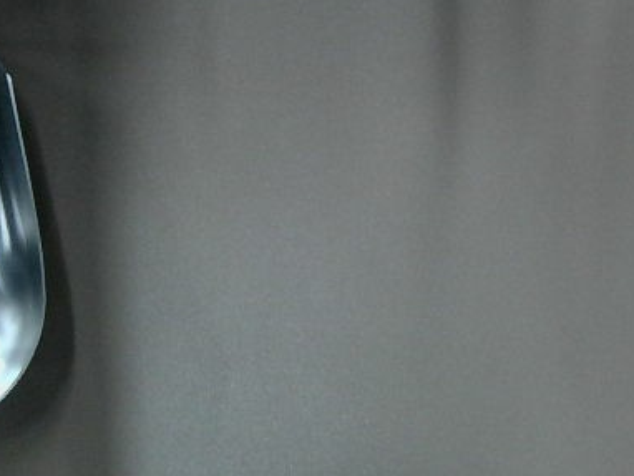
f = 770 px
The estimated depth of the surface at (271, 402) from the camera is 0.336 metres.
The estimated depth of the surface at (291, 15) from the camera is 0.307 metres.
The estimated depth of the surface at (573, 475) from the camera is 0.351 metres.
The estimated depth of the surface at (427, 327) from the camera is 0.334 metres.
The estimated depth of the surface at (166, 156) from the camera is 0.313 metres.
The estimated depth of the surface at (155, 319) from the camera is 0.325 metres.
